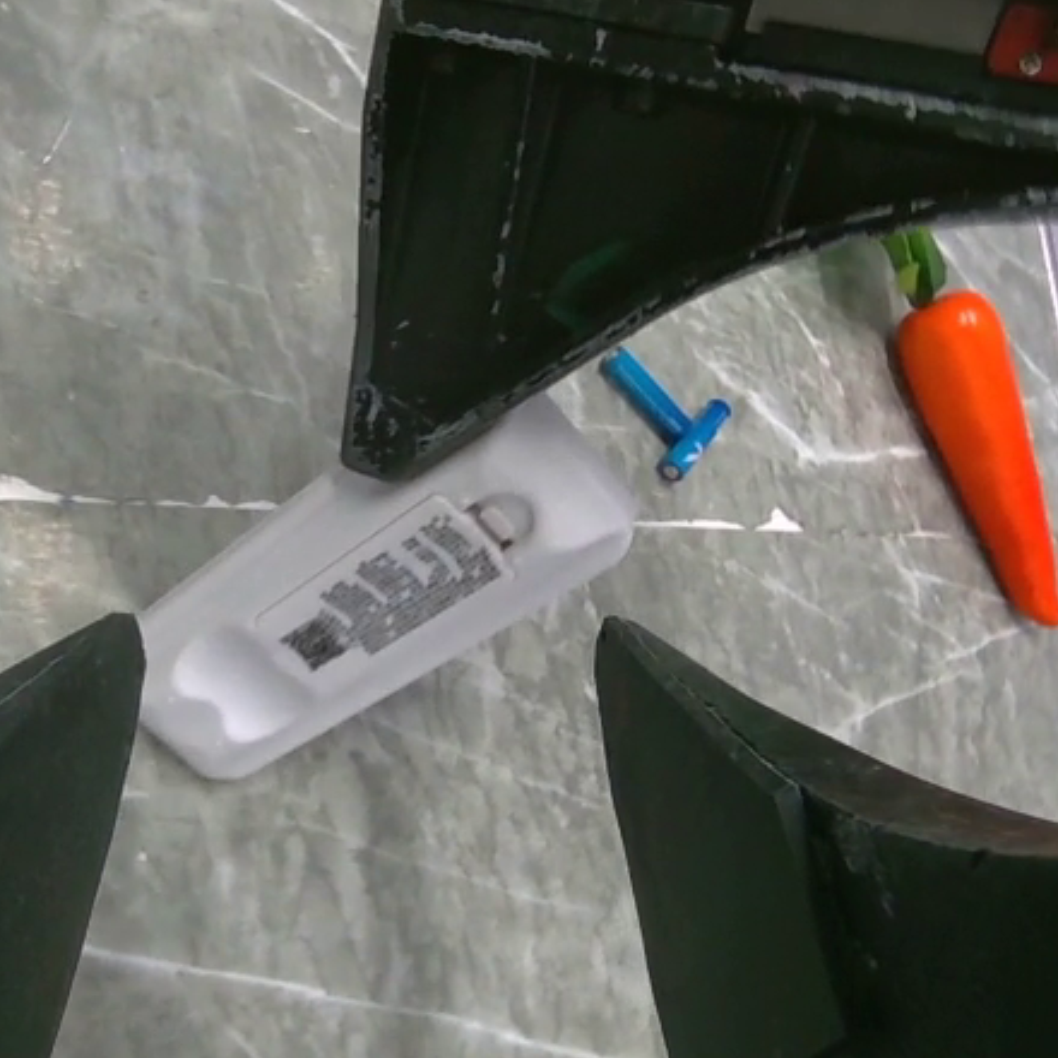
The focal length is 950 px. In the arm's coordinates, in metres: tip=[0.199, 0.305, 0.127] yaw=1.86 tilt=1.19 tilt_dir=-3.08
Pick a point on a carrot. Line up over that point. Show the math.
Carrot: pixel (953, 352)
Where the gripper would land: (212, 681)
Gap right in the image ≈ 0.349 m
Gap up in the image ≈ 0.170 m
Image right, in the arm's axes = (cos(yaw), sin(yaw)) = (cos(1.86), sin(1.86)) = (-0.285, 0.958)
Image up, in the arm's axes = (-sin(yaw), cos(yaw)) = (-0.958, -0.285)
Move = gap right × image right + gap up × image up = 0.349 × (-0.285, 0.958) + 0.170 × (-0.958, -0.285) = (-0.262, 0.286) m
Target = tip + move = (0.199, 0.305) + (-0.262, 0.286) = (-0.063, 0.591) m
Distance to move = √((-0.262)² + 0.286²) = 0.388 m
Lined up already (within 0.02 m)? 0.388 ≥ 0.02, so no
